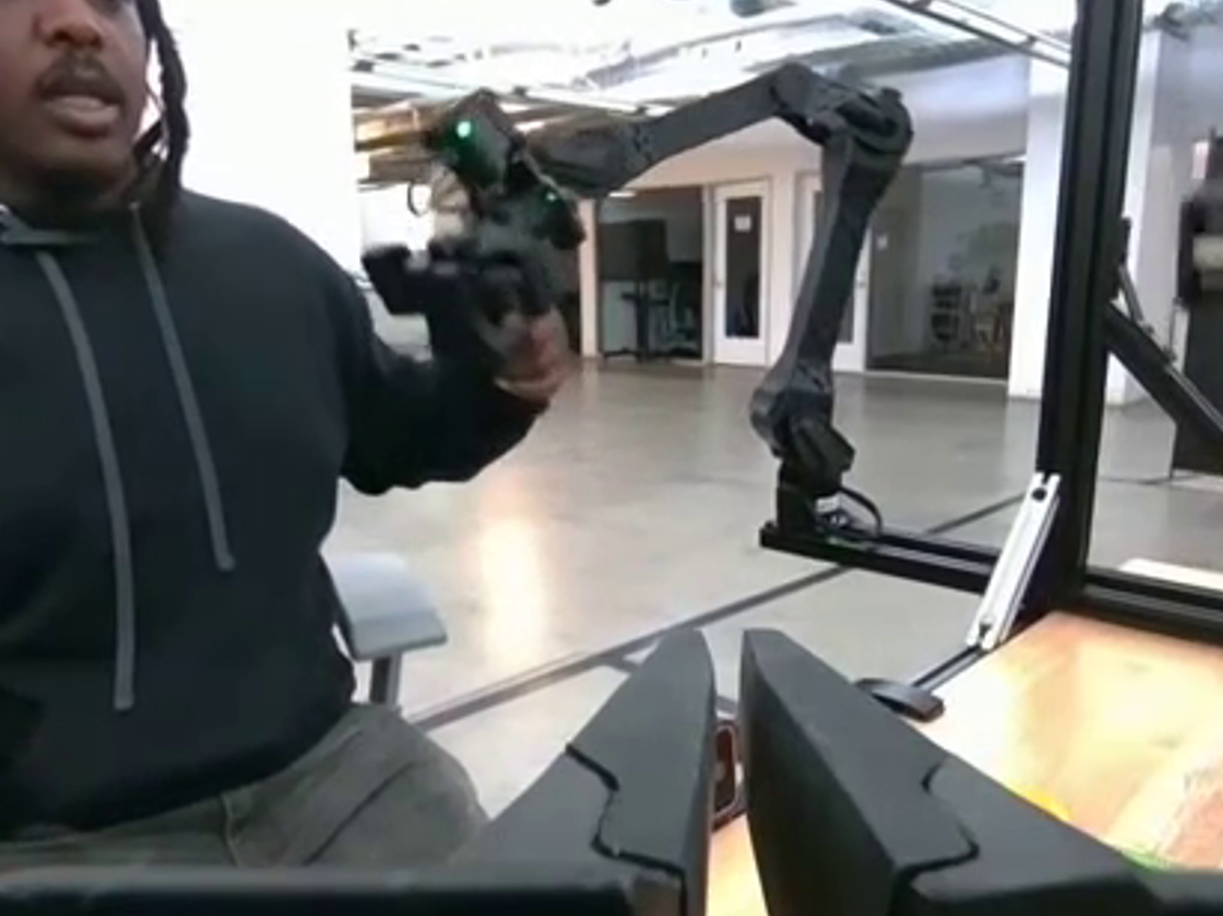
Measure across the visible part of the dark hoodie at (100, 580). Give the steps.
Actual span ≈ 35.4 cm
Edge pixels: (85, 826), (124, 214)
Span in pixels = √((124 − 85)² + (826 − 214)²) = 613 px
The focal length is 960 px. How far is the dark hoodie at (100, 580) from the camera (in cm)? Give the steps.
Distance from the camera = focal length × actual span ÷ span in pixels = 960 × 35.4 ÷ 613 = 55.4 cm
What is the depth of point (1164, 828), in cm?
46.1
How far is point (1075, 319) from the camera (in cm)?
69.7
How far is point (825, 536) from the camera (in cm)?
93.7
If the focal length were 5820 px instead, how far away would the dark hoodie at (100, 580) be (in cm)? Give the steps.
Distance from the camera = focal length × actual span ÷ span in pixels = 5820 × 35.4 ÷ 613 = 336.1 cm
